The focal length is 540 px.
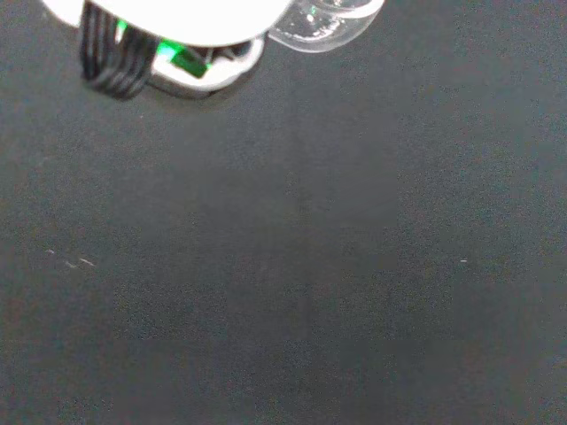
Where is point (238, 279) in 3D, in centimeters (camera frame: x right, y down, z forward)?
(-2.1, 3.0, 24.3)

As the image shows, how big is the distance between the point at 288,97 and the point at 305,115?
13mm

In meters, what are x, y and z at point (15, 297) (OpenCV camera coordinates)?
(-0.107, 0.034, 0.216)

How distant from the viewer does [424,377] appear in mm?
250

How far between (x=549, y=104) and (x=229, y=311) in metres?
0.237

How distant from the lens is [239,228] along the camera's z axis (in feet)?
0.825

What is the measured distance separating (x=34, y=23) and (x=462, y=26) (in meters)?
0.243

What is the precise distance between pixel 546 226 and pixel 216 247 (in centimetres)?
18.4

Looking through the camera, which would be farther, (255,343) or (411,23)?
(411,23)

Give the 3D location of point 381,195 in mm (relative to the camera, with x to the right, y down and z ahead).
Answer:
(49, -9, 279)

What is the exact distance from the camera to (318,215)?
0.869 feet

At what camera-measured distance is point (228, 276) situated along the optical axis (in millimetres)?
242

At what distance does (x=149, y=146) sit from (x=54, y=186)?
45 mm

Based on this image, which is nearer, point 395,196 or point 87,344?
point 87,344

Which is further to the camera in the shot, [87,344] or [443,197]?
[443,197]

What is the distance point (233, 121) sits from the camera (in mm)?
271

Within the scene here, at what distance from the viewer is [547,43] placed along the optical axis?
0.352 meters

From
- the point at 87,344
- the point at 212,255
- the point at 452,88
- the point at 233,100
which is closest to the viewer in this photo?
the point at 87,344

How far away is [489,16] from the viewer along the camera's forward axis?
0.347 m

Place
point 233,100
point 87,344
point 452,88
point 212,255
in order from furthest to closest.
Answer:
point 452,88 → point 233,100 → point 212,255 → point 87,344

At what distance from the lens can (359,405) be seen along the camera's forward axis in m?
0.238

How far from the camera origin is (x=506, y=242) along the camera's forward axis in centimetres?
29.0

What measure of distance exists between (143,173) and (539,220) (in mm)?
213
